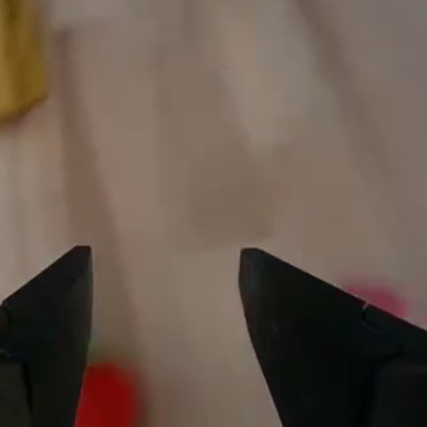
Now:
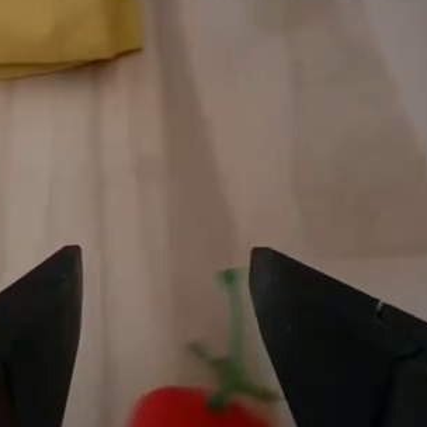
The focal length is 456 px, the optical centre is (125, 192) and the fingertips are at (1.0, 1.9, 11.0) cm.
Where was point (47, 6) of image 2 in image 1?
out of view
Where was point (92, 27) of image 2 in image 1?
[0, 89]
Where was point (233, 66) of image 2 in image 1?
[117, 103]
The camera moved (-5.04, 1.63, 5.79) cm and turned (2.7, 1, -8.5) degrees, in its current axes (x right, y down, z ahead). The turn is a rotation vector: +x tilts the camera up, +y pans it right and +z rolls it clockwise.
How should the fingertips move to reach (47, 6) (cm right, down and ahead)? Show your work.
Same point in image 1: out of view, so can't triangulate
Depth by eye ≈ 20.1 cm
Right of the camera = (x - centre x) · depth / focal length = (47 - 125) · 20.1 / 456 = -3.4 cm
Down from the camera = (y - centre y) · depth / focal length = (6 - 192) · 20.1 / 456 = -8.2 cm
From the fingertips = (right, down, depth) - fingertips = (-3.4, -8.2, 20.1) - (1.0, 1.9, 11.0) = (-4.4, -10.1, 9.1) cm
Between the fingers? no
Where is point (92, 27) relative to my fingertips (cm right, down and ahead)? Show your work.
Same point in image 1: (0, 89)
Lens distortion: small
Without the rotation = (0, 89) rotated by (-2.7, -1, 8.5) degrees = (8, 93)
Shift in x = 8 - 92 = -84 px
Pixels from centre = 8 - 125 = -117 px
Depth = (focal length · move right - pixels from centre · move ahead) / shift = (456 · (-5.04) - (-117) · 5.79) / (-84) = (-2298.24 - (-677.43)) / (-84) = -1620.81 / (-84) = 19.3 cm
Right of the camera = (x - centre x) · depth / focal length = (92 - 125) · 19.3 / 456 = -1.4 cm
Down from the camera = (y - centre y) · depth / focal length = (27 - 192) · 19.3 / 456 = -7.0 cm
From the fingertips = (right, down, depth) - fingertips = (-1.4, -7.0, 19.3) - (1.0, 1.9, 11.0) = (-2.4, -8.9, 8.3) cm
Between the fingers? no
